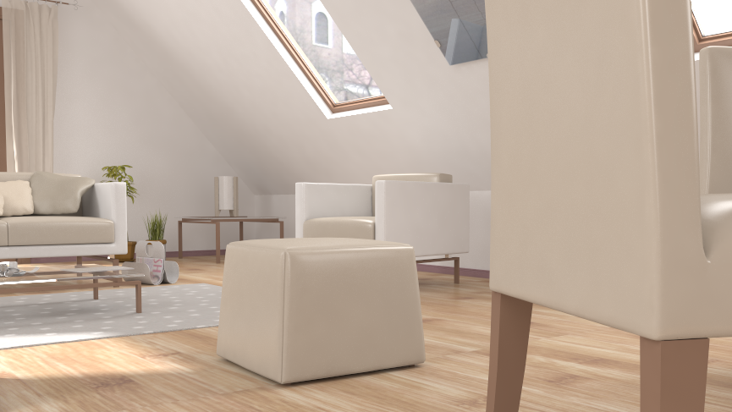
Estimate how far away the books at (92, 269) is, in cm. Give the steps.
Endpoints: (60, 269), (131, 269)
Real size ≈ 33.8 cm
Size in pixels = 131 − 60 = 71 px
Focal length ≈ 750 px
Depth = focal length × real size ÷ size in pixels = 750 × 33.8 ÷ 71 = 357.0 cm
